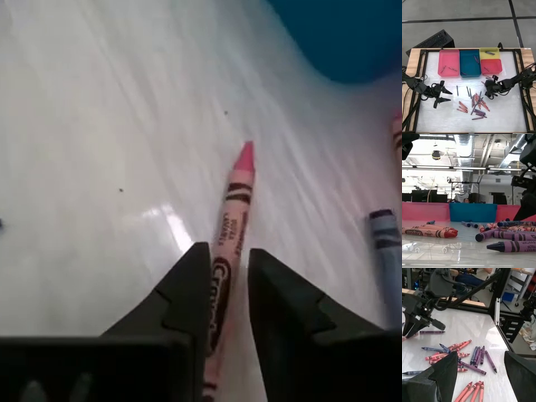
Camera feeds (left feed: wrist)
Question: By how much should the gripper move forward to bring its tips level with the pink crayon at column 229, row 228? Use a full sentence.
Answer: Counting only the direction the gripper points, the pink crayon at column 229, row 228 is ahead of the jaw tips by 0.011 metres.

